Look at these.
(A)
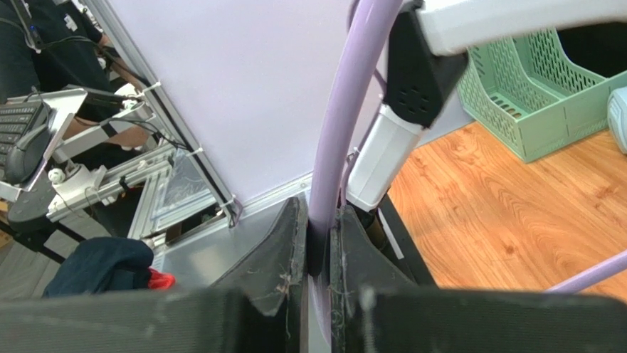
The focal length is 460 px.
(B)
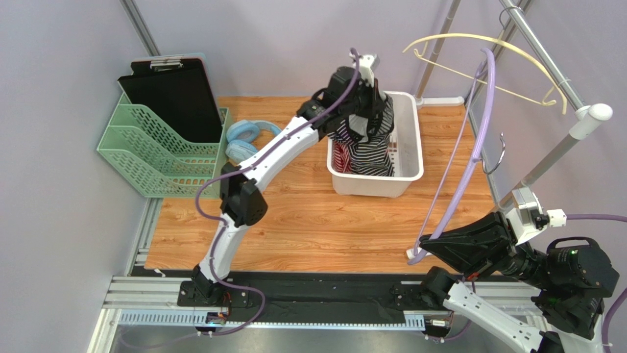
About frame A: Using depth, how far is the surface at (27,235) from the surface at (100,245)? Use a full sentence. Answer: Measured in 3D, the distance from the surface at (27,235) to the surface at (100,245) is 1014 millimeters.
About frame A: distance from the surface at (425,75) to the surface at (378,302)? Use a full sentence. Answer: Between the surface at (425,75) and the surface at (378,302), the distance is 425 millimeters.
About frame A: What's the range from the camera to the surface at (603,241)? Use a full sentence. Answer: The distance between the lens and the surface at (603,241) is 607 millimeters.
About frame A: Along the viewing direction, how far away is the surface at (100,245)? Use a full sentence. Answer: The surface at (100,245) lies at roughly 853 millimeters from the camera.
